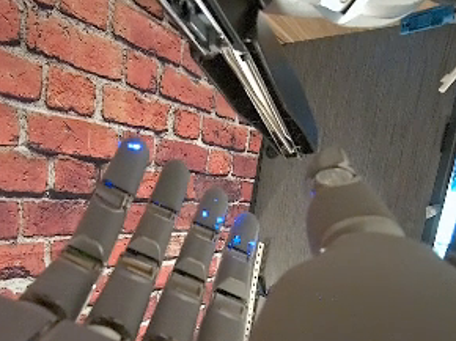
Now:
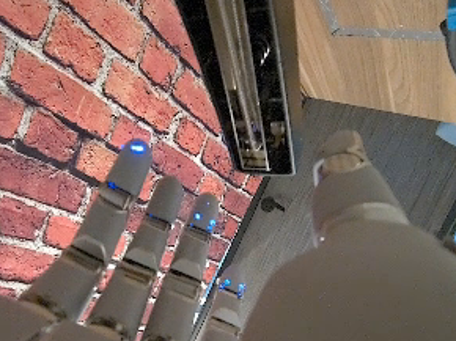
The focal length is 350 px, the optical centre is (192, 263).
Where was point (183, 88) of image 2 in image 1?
[168, 83]
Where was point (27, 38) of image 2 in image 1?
[31, 101]
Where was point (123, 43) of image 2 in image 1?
[107, 68]
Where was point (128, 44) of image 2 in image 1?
[111, 67]
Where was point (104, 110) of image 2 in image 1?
[109, 134]
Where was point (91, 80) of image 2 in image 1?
[92, 113]
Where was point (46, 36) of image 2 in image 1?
[45, 93]
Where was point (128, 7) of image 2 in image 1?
[101, 34]
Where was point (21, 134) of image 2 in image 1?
[51, 184]
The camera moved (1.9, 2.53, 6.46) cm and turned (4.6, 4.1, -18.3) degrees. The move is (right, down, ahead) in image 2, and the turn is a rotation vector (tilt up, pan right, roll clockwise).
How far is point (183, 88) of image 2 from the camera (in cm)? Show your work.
Same point in image 1: (168, 83)
Lens distortion: small, but non-square pixels can throw off triangulation
Estimated depth ≈ 71.5 cm
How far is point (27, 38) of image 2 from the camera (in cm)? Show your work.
Same point in image 1: (31, 101)
Lens distortion: small, but non-square pixels can throw off triangulation
Estimated depth ≈ 49.3 cm
